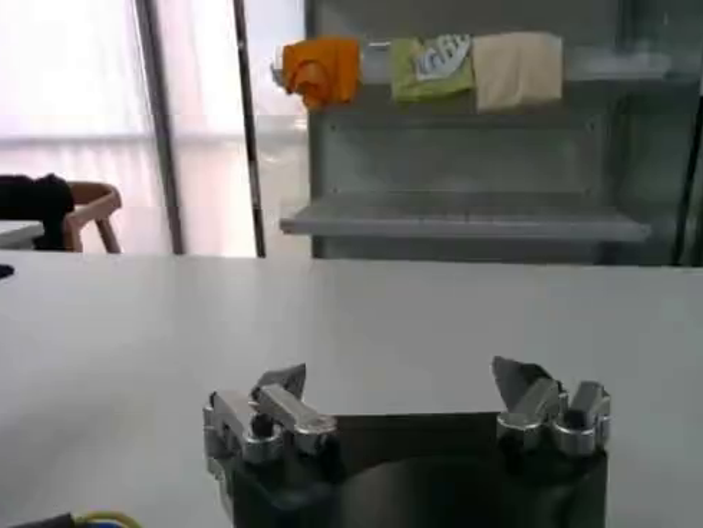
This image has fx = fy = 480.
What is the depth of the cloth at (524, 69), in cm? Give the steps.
Actual span ~ 18.6 cm
Endpoints: (475, 74), (561, 66)
Apparent span = sqrt((561 - 475)**2 + (74 - 66)**2) = 86 px
Distance = focal length * actual span / apparent span = 480 * 18.6 / 86 = 103.8 cm
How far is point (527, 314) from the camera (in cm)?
47.7
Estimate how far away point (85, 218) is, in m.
1.51
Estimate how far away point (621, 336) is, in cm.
42.8
